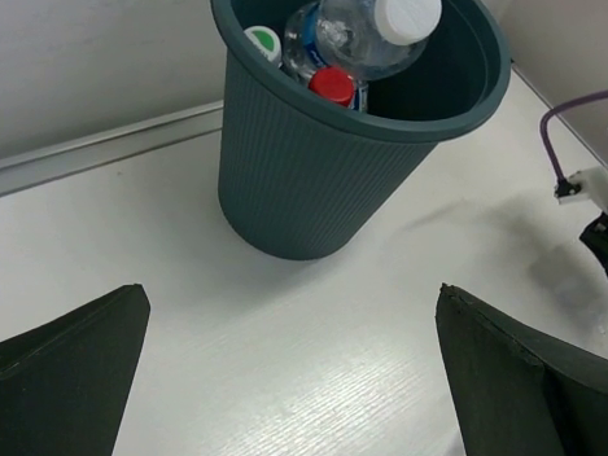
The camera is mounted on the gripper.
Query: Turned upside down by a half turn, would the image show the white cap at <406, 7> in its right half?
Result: no
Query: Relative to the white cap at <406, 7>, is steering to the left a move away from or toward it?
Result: away from
